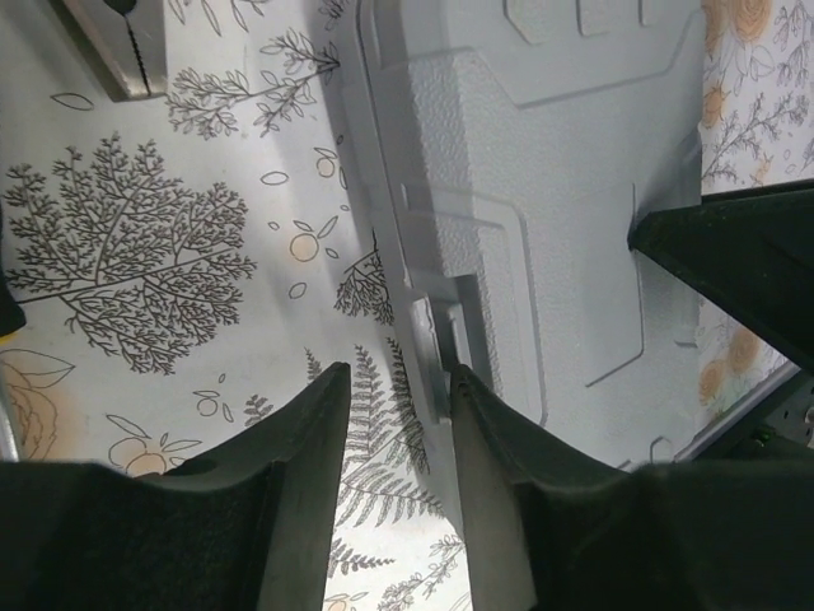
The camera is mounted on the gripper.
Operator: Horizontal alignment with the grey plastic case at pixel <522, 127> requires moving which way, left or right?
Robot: Right for the grey plastic case at pixel <522, 127>.
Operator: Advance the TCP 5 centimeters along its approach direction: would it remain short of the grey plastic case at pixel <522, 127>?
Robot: No
